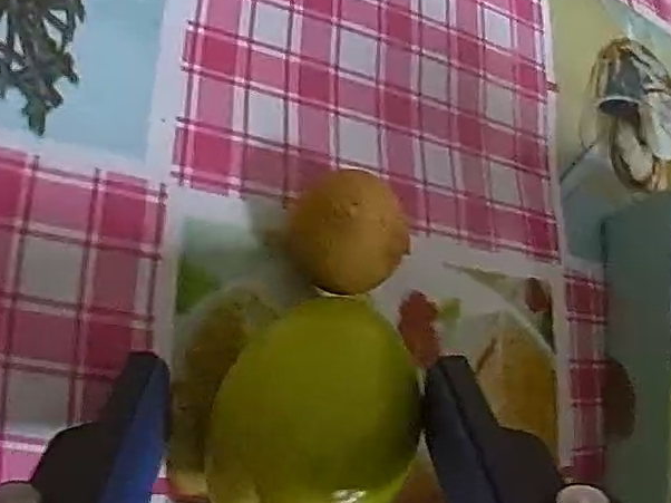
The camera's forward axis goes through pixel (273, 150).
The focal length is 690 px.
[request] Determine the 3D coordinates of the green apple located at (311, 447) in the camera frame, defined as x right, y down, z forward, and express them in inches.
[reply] (0.1, 1.6, 4.1)
